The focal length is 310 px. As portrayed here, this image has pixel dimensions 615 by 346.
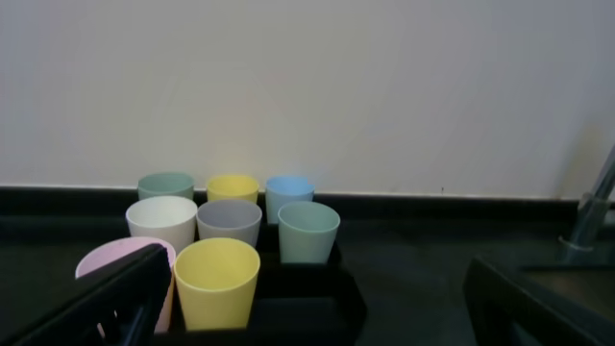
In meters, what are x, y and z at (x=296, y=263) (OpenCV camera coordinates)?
(-0.005, 0.102, 0.352)

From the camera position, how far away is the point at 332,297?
0.364 meters

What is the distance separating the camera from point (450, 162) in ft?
1.848

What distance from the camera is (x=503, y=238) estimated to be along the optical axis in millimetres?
555

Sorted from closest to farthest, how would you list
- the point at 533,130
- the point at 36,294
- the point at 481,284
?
1. the point at 481,284
2. the point at 36,294
3. the point at 533,130

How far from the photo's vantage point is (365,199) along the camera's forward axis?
1.781 feet

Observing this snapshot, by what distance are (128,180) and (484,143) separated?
61.3 centimetres

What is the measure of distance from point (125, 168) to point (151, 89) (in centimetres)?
13.0

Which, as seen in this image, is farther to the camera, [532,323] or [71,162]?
[71,162]

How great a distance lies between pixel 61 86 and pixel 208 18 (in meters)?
0.221

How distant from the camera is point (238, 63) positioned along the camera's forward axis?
44.8 centimetres

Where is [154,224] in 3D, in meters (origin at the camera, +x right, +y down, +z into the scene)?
(-0.176, 0.061, 0.374)

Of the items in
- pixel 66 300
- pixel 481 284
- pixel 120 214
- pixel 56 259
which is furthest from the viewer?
pixel 120 214

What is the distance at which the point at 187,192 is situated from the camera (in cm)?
41.9

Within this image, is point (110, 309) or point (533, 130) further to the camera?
point (533, 130)

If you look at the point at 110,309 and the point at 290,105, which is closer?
the point at 110,309

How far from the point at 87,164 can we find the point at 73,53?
0.158 metres

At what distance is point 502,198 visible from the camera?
607 millimetres

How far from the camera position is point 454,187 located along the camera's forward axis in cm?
58.3

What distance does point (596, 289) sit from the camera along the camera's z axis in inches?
17.51

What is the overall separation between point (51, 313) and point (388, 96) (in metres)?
0.505

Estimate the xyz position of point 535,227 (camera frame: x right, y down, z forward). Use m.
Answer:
(0.465, 0.106, 0.611)

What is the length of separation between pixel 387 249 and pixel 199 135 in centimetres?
33.9
